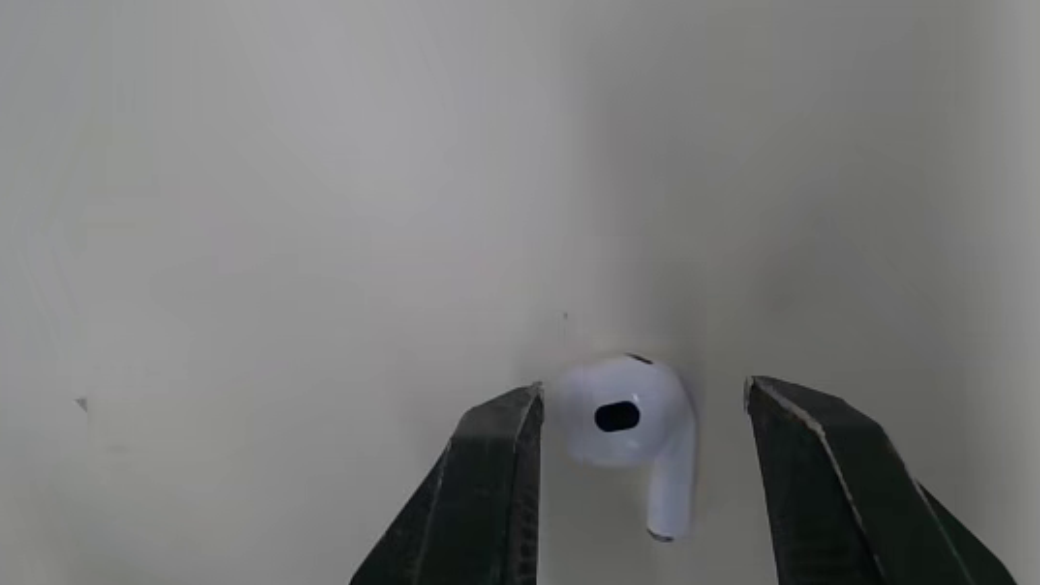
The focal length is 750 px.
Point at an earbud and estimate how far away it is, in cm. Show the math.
Position in the image: (624, 411)
Opposite edges: (596, 466), (694, 424)
Apparent span = √((694 − 596)² + (466 − 424)²) = 107 px
True span ≈ 1.7 cm
Distance = focal length × true span / apparent span = 750 × 1.7 / 107 = 11.9 cm
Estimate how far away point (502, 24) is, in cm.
9.9
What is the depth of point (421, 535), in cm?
6.8
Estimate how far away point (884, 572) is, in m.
0.06
